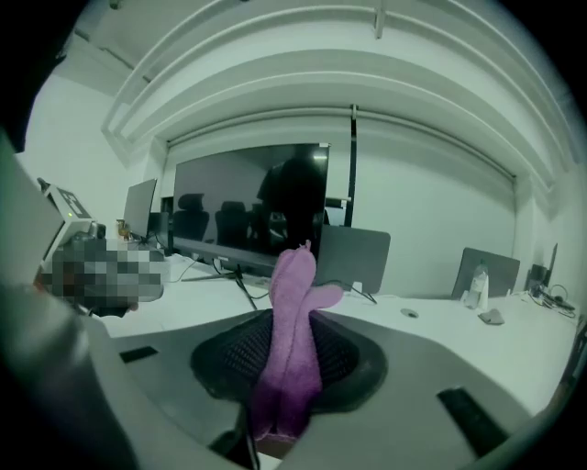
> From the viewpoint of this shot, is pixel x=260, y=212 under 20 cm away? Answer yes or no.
No.
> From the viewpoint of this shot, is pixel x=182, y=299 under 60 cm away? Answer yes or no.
Yes.
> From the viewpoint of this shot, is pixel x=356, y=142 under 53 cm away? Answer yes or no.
No.
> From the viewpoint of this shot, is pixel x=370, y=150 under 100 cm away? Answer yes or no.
Yes.
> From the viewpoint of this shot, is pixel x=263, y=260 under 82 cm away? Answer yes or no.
Yes.
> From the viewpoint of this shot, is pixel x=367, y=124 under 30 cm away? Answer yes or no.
No.
